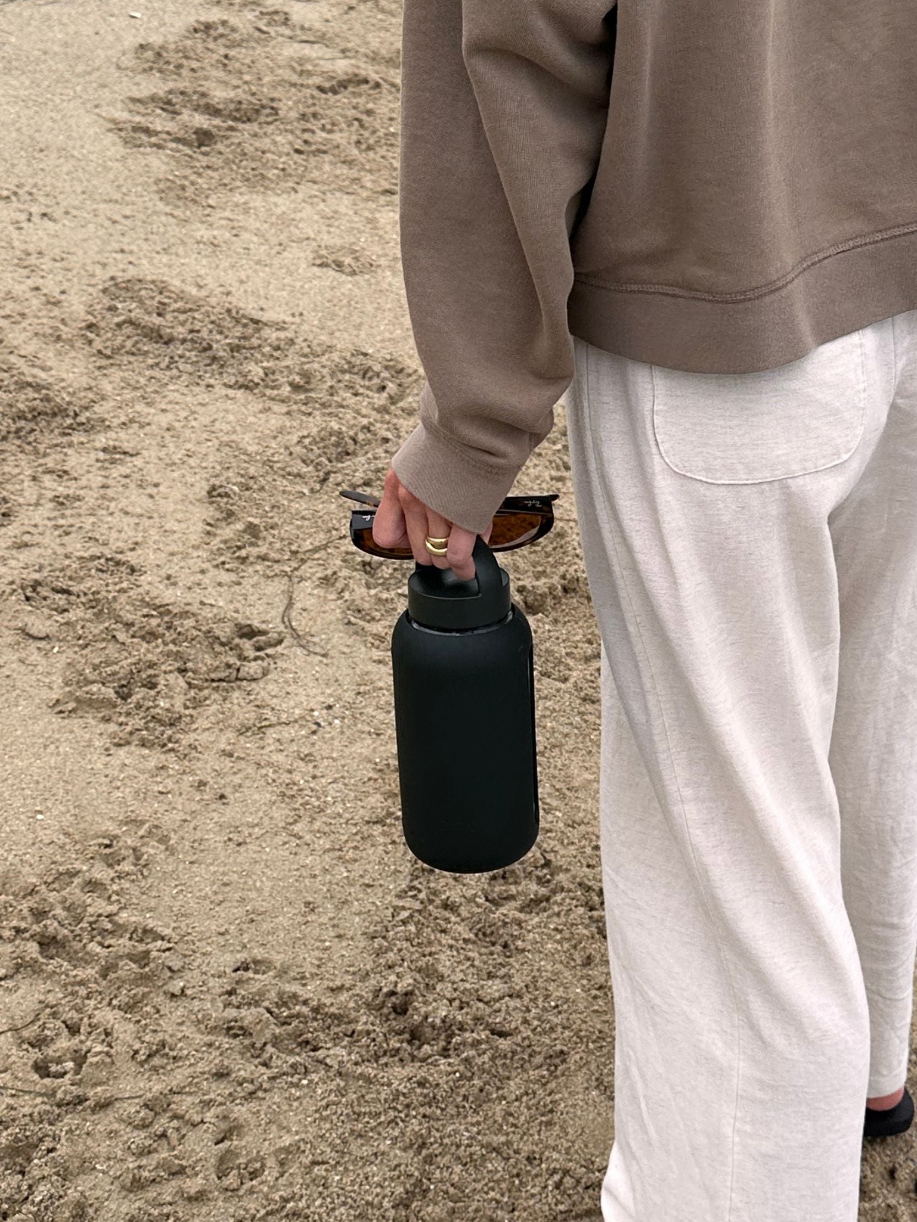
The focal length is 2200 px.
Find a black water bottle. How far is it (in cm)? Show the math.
Pixel: (465, 719)
Edges: (472, 873), (477, 538)
Apparent span = √((477 − 472)² + (873 − 538)²) = 335 px
Physical span ≈ 23.9 cm
Depth = focal length × physical span ÷ apparent span = 2200 × 23.9 ÷ 335 = 157.0 cm
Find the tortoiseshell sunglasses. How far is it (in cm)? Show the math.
Pixel: (504, 529)
Edges: (350, 527), (553, 519)
Apparent span = √((553 − 350)² + (527 − 519)²) = 203 px
Physical span ≈ 14.1 cm
Depth = focal length × physical span ÷ apparent span = 2200 × 14.1 ÷ 203 = 152.8 cm
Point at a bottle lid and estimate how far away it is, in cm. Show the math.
Pixel: (460, 594)
Edges: (407, 604), (509, 584)
Apparent span = √((509 − 407)² + (604 − 584)²) = 104 px
Physical span ≈ 7.2 cm
Depth = focal length × physical span ÷ apparent span = 2200 × 7.2 ÷ 104 = 152.3 cm
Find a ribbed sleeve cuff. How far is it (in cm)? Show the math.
Pixel: (451, 479)
Edges: (401, 447), (498, 507)
Apparent span = √((498 − 401)² + (507 − 447)²) = 114 px
Physical span ≈ 7.3 cm
Depth = focal length × physical span ÷ apparent span = 2200 × 7.3 ÷ 114 = 140.9 cm
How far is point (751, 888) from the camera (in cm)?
143.1
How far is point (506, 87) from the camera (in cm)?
125.3
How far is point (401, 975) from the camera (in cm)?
200.3
